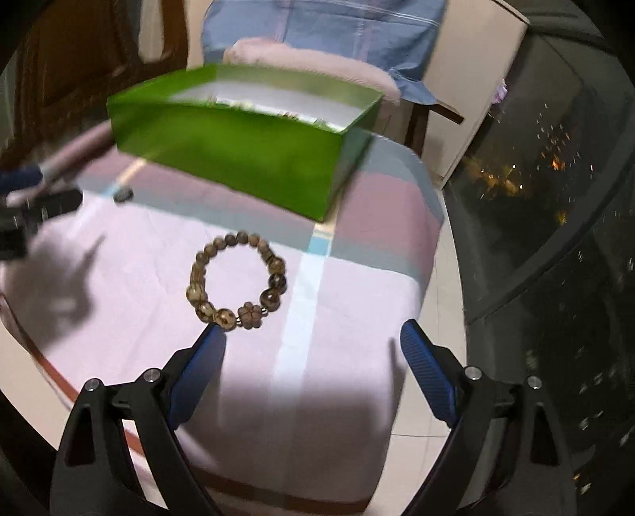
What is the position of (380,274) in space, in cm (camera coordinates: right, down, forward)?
(4.5, 1.1, 16.1)

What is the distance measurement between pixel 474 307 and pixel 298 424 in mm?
769

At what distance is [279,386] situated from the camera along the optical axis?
110 mm

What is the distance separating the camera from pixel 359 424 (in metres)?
0.104

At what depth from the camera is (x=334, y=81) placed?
25.8cm

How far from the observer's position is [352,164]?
22.1cm

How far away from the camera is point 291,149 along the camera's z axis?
0.474 feet

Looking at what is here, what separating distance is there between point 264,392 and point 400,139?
3.776ft

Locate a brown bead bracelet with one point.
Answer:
(236, 282)

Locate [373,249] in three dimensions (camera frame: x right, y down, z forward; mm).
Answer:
(43, -6, 174)

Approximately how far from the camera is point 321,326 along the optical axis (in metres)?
0.134

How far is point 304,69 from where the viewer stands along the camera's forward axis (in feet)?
1.042

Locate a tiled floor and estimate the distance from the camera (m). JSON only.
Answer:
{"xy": [445, 318], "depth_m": 0.685}

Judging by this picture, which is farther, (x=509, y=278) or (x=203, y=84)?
(x=509, y=278)

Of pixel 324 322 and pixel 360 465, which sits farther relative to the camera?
pixel 324 322

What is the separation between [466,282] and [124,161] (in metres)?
0.973

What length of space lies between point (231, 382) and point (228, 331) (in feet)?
0.094

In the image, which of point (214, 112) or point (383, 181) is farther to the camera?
point (383, 181)

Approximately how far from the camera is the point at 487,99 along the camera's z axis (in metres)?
0.698
